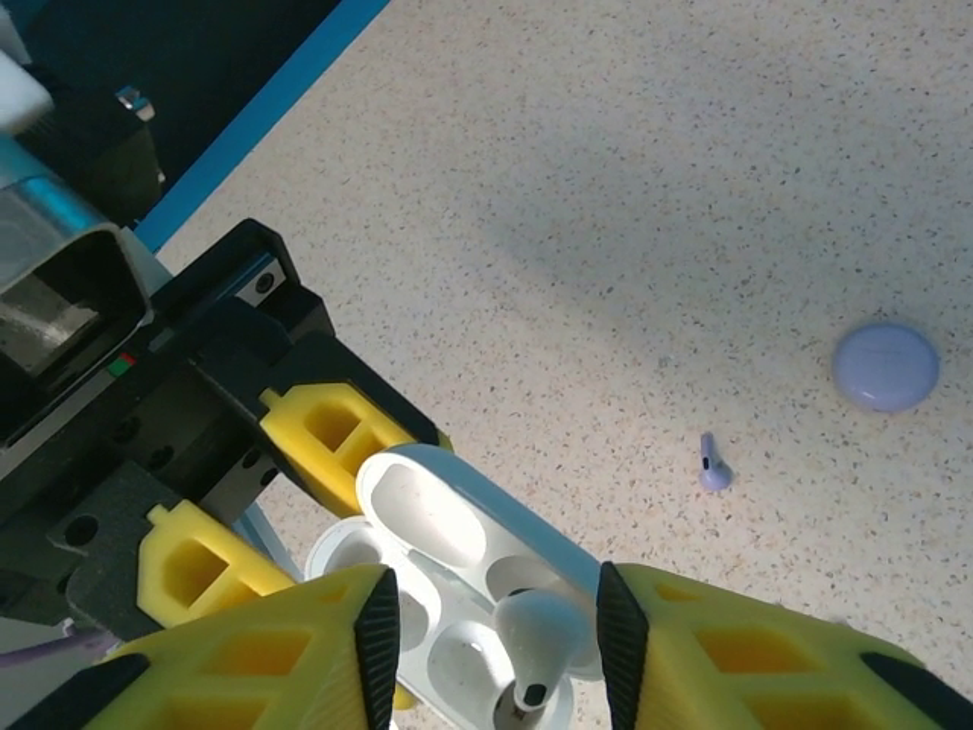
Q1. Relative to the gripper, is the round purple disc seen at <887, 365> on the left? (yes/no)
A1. No

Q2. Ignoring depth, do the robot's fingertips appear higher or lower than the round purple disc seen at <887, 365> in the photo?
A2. Lower

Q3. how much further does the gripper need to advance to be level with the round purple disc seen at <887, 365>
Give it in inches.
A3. 8.5 inches

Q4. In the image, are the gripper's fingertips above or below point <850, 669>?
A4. Above

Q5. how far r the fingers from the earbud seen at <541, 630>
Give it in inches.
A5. 0.6 inches

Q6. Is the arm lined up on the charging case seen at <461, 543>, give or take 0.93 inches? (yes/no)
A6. Yes

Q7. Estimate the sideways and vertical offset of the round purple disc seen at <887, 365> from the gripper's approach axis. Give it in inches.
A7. Right: 8.3 inches / down: 2.5 inches

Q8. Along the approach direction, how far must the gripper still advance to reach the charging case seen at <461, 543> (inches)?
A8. 0.8 inches

